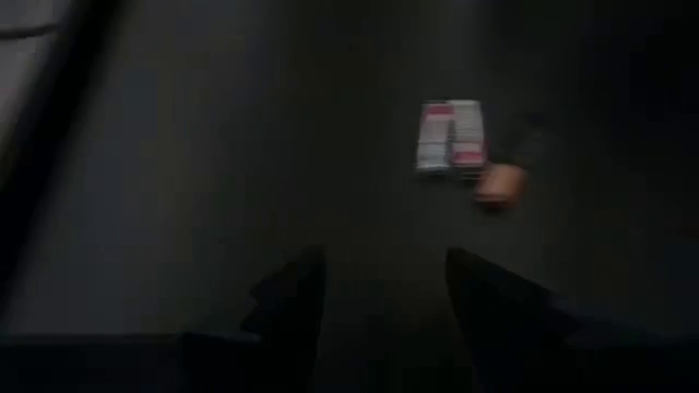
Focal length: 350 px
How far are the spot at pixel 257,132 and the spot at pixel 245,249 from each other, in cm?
7.2 cm.

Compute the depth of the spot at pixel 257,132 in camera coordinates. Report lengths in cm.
21.4 cm.

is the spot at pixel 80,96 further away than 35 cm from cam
No.

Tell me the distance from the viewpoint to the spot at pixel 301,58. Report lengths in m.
0.228 m.

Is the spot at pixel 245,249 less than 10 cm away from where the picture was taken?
No.

